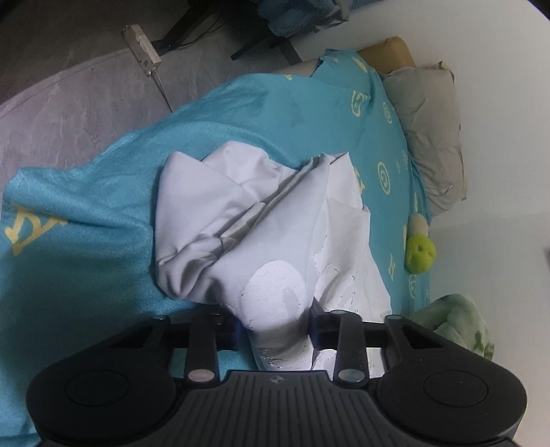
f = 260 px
**how far away is the grey pillow near (433,138) from the camera in this shot
A. 0.844 m B. 0.514 m**
A

**Compared with the spot at (66,153), is the spot at (237,251) closer to the camera?
A. Yes B. No**
A

**The green blanket near (457,320) closer than the white garment near (241,220)?
A. No B. Yes**
A

**Who is nearer to the camera, the turquoise bedspread near (86,213) or the green plush toy near (419,254)?
A. the green plush toy B. the turquoise bedspread**
B

